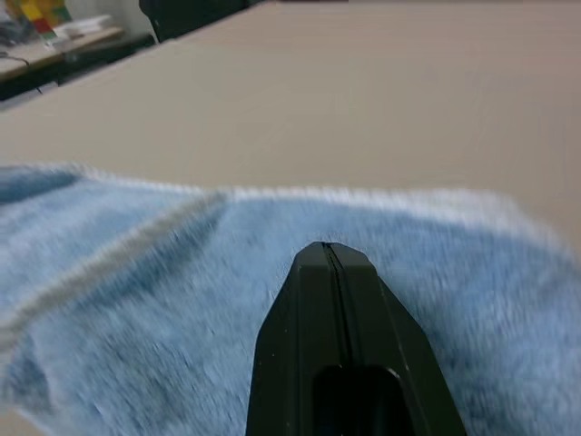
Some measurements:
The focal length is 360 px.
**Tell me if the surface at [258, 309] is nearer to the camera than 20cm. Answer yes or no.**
Yes.

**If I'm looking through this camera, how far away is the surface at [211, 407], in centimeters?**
It's about 8.2cm away.

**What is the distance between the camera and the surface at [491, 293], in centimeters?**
I'd say 8.7cm.

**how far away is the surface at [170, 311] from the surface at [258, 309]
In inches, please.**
It's about 1.0in.

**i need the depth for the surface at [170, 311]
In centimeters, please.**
I'd say 10.5cm.

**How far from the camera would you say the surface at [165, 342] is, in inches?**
The depth is 3.7in.

